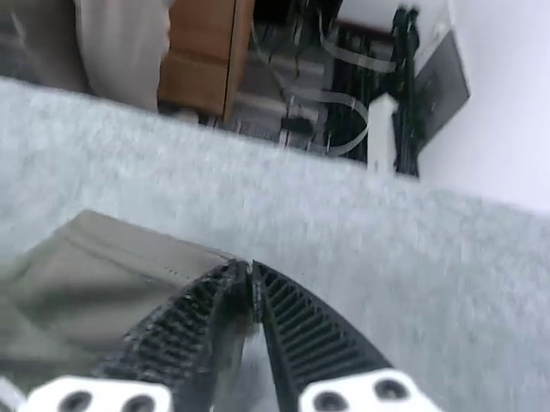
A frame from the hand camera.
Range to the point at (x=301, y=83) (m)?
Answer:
1.224 meters
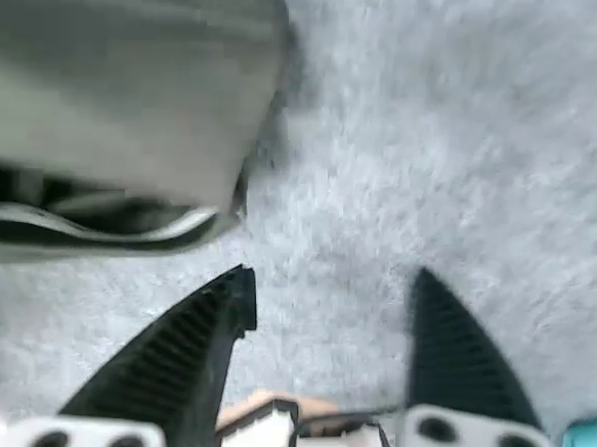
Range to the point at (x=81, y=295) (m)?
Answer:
0.206 meters
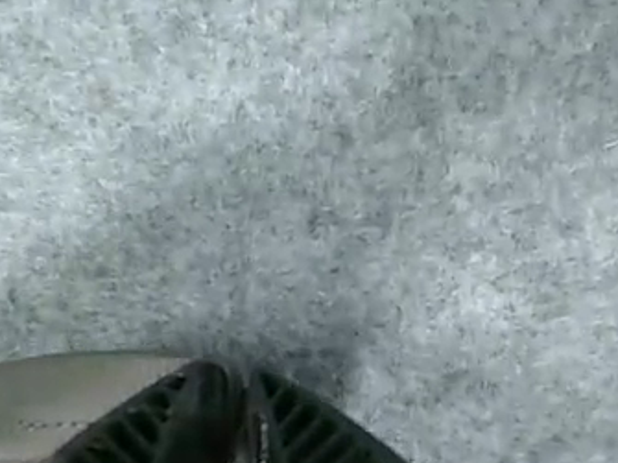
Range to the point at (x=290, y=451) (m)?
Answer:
0.112 meters
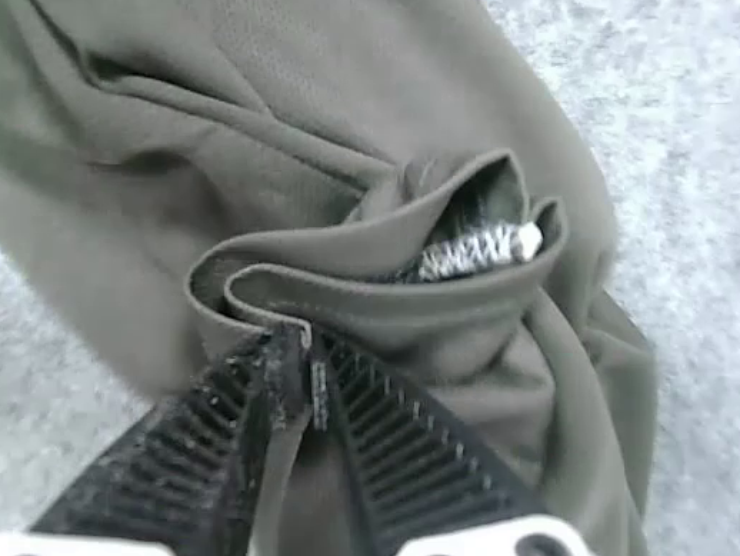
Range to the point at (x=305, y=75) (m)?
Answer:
0.146 meters
